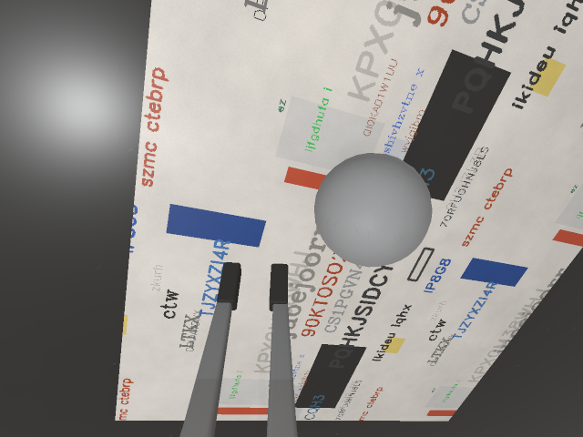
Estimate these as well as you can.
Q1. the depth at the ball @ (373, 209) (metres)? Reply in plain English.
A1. The depth of the ball @ (373, 209) is 0.15 m.

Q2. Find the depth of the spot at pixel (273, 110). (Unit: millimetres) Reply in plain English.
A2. The range from the camera to the spot at pixel (273, 110) is 184 mm.

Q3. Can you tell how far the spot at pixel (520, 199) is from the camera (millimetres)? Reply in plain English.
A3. Relative to the camera, the spot at pixel (520, 199) sits at a depth of 247 mm.

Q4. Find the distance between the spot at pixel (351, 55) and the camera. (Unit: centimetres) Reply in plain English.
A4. Seen from the camera, the spot at pixel (351, 55) lies at a depth of 18 cm.

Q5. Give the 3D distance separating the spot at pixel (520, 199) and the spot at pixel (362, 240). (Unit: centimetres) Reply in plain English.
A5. The direct distance between the spot at pixel (520, 199) and the spot at pixel (362, 240) works out to 17 cm.

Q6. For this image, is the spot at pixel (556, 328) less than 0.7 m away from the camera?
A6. Yes.

